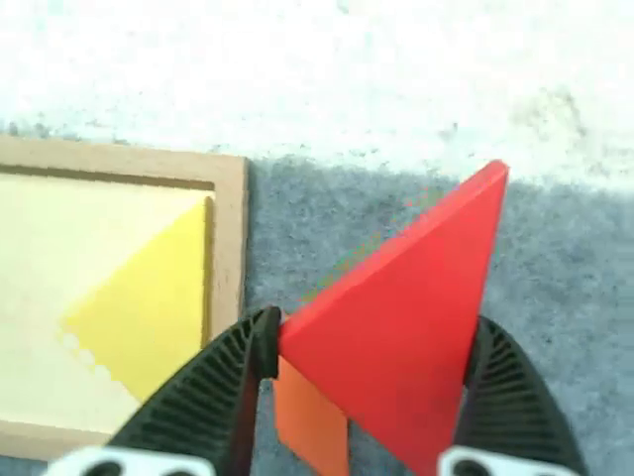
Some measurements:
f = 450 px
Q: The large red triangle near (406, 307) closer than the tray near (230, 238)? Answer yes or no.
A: Yes
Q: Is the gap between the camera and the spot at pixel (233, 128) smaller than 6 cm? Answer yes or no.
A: No
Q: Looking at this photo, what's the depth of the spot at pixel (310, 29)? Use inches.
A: 5.5 in
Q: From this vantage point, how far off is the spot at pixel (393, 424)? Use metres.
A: 0.125 m
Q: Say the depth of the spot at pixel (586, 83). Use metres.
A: 0.139 m
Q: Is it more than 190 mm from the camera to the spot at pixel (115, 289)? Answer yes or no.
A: No
